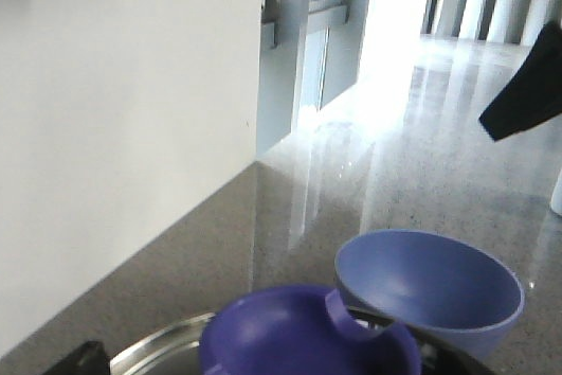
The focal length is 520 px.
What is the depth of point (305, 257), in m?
0.549
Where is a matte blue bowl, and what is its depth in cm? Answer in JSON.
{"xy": [291, 365], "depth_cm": 15.1}
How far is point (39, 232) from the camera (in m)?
0.399
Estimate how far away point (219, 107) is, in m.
0.631
